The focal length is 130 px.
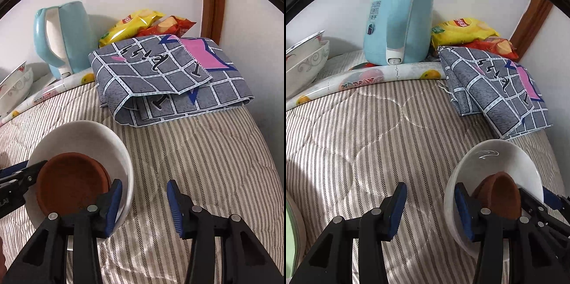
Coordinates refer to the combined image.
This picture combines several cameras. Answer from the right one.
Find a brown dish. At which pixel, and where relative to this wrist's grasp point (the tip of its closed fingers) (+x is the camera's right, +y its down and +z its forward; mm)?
(501, 194), offset (75, 10, -9)

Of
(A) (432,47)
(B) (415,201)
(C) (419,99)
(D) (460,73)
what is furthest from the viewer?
(A) (432,47)

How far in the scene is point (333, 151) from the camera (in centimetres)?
14.4

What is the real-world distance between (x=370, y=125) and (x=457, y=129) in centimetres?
12.3

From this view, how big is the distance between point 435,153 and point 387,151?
6.0 centimetres

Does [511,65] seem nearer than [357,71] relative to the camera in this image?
No

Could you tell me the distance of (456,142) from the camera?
0.183 m

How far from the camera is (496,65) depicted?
20.4 centimetres

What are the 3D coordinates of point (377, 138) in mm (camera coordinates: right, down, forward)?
(-65, -5, 164)

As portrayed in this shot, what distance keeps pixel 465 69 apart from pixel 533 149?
0.206m

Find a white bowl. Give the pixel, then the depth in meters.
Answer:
(494, 162), 0.136 meters

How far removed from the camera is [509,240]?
0.056m

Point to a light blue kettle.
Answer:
(398, 30)

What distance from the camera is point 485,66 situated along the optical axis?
201 millimetres

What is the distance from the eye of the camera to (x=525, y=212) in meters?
0.107

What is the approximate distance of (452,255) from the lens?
0.111 metres

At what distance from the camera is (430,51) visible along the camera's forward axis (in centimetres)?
25.9

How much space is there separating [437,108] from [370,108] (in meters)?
0.101

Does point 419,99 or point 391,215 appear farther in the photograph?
point 419,99

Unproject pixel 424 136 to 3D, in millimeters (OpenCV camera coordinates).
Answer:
(-5, -7, 177)
